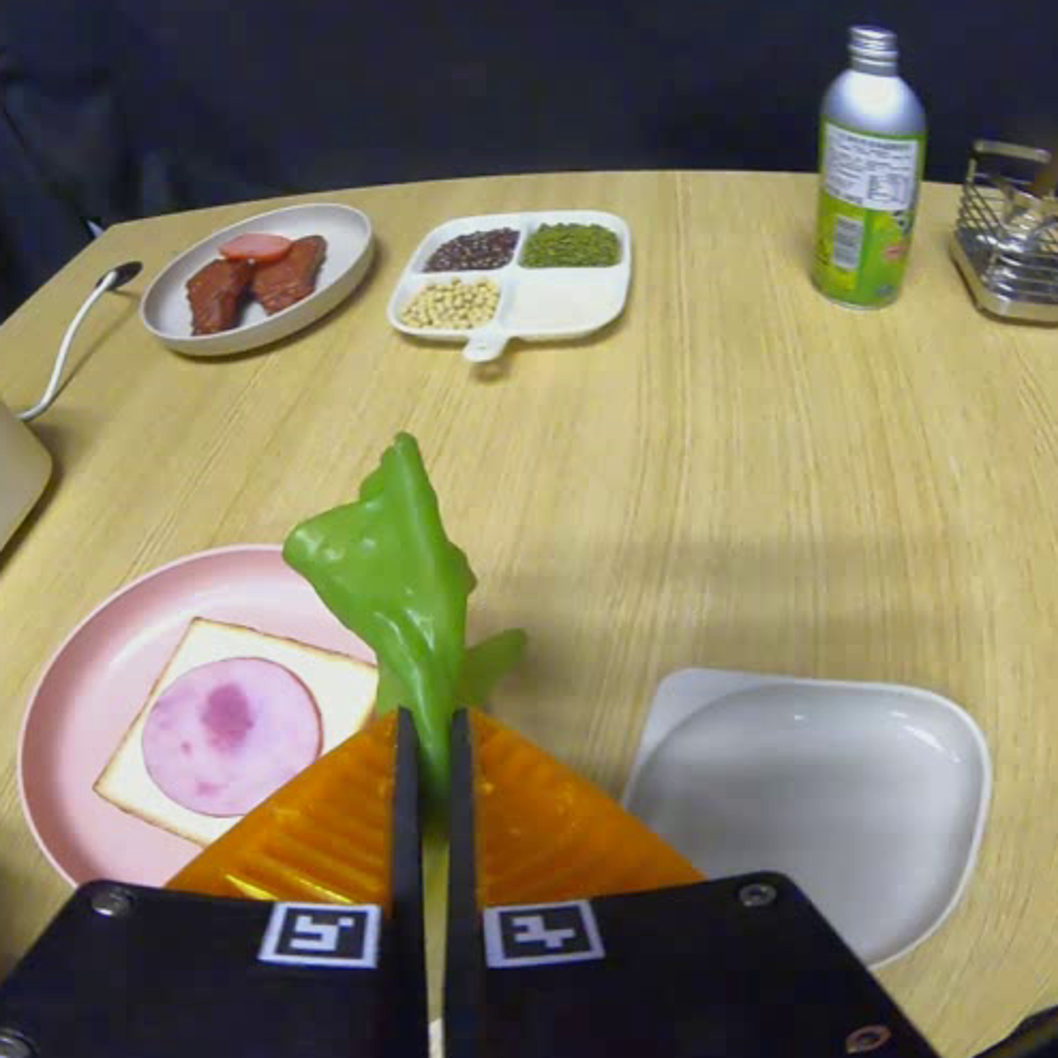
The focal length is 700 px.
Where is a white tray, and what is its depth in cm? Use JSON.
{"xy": [555, 300], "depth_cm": 42.7}
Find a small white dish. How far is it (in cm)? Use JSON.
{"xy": [326, 219], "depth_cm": 59.8}
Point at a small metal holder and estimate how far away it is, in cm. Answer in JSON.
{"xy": [1022, 240], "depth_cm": 29.4}
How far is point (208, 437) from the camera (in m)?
0.435
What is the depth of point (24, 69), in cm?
84.7
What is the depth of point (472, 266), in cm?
48.2
